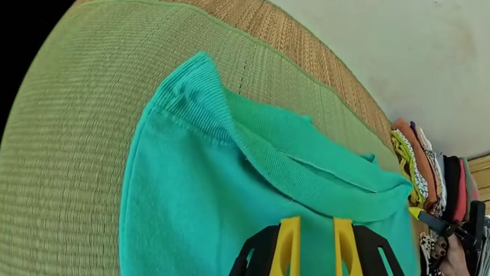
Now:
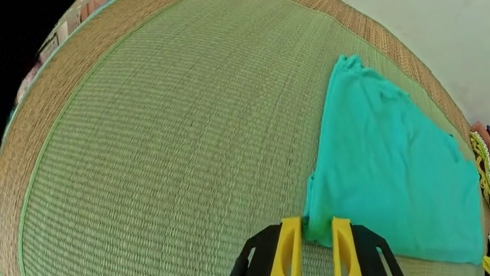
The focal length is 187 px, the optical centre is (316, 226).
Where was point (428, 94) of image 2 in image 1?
[341, 99]
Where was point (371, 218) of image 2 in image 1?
out of view
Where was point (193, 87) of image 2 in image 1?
out of view
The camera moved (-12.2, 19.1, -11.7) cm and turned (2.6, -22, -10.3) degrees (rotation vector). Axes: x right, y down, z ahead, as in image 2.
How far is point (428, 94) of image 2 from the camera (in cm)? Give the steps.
In image 1: (341, 99)
Lens distortion: too large to triangulate
Depth ≈ 55.8 cm
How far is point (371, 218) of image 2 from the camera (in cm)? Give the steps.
In image 1: out of view, so can't triangulate
Depth ≈ 28.6 cm
